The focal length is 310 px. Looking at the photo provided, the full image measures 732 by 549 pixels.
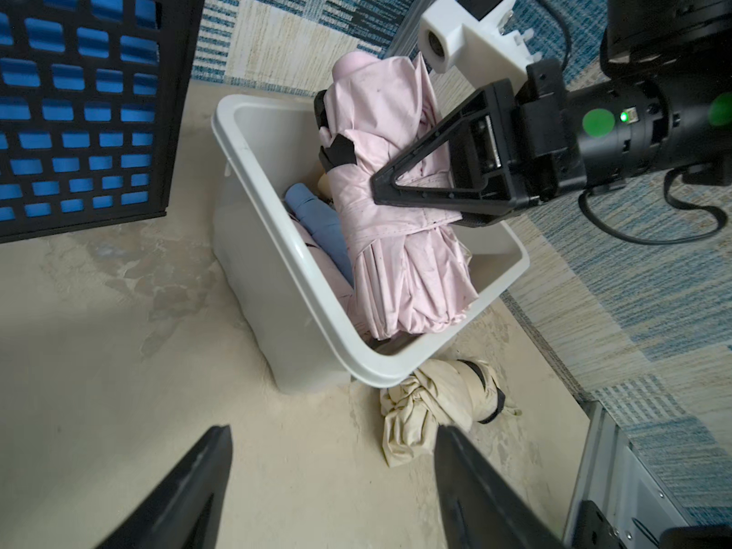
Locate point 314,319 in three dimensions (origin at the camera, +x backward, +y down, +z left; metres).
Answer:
(-0.168, 0.023, 0.030)

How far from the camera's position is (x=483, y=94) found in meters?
0.18

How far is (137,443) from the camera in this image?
0.20 meters

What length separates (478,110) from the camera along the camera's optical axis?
0.18 meters

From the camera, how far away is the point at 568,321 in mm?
593

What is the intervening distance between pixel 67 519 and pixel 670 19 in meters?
0.42

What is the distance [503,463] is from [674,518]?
364mm

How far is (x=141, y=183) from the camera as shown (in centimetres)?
24.4

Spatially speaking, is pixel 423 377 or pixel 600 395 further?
pixel 600 395

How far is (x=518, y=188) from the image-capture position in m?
0.18

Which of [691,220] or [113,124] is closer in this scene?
[113,124]

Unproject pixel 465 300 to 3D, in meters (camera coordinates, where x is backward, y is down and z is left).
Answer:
(-0.207, 0.015, -0.063)

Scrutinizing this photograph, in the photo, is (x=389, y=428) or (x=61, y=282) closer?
(x=61, y=282)

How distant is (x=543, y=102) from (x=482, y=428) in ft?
1.14

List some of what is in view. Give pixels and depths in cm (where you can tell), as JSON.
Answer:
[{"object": "folded pink fabric umbrella", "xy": [391, 266], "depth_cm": 19.4}, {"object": "light grey plastic storage box", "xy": [253, 284]}]

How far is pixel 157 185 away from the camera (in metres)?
0.26

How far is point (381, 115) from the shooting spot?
0.652 feet

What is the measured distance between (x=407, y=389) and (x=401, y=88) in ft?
0.77
